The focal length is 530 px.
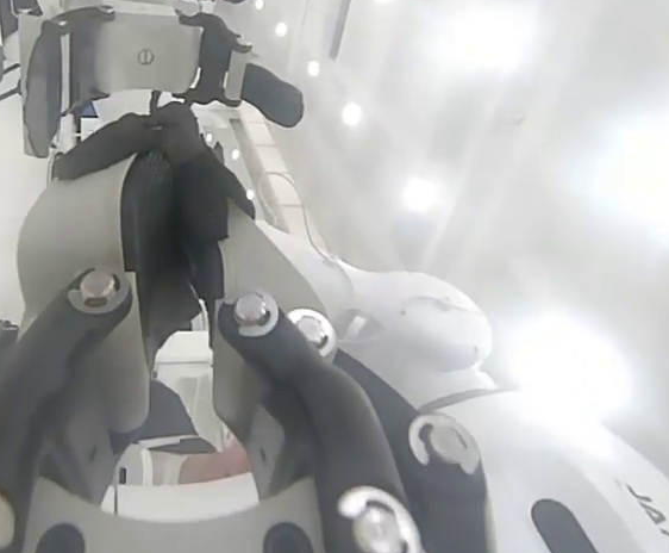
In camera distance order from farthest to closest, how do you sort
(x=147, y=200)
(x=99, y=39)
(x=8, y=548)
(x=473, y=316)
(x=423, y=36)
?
(x=423, y=36)
(x=473, y=316)
(x=99, y=39)
(x=147, y=200)
(x=8, y=548)

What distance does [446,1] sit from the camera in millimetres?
5187

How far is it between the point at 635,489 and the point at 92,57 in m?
0.414

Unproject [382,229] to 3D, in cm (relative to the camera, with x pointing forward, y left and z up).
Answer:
(625.1, -44.9, 58.0)

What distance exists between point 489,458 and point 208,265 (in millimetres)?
358

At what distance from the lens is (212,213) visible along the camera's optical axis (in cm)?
11.1

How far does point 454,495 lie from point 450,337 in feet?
1.688

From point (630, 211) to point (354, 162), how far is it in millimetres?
2597

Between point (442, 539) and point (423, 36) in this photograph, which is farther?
point (423, 36)

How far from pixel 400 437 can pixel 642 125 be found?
16.729 feet

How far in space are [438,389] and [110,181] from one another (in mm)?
501

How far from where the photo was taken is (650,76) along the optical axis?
14.535 ft

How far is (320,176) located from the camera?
21.871 ft

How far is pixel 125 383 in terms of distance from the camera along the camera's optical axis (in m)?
0.091

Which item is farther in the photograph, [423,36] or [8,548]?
[423,36]

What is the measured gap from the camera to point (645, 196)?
182.88 inches

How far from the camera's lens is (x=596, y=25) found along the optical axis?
14.925ft

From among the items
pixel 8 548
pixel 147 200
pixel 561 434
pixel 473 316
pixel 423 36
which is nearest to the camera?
pixel 8 548

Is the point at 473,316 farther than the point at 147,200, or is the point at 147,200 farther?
the point at 473,316

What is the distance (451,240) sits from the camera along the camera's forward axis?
5.741 m

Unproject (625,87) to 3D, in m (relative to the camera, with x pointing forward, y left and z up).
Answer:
(4.539, -2.088, 1.490)

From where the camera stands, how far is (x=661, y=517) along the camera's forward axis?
1.338 ft

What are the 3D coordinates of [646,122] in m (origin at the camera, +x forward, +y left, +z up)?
(4.523, -2.183, 1.210)
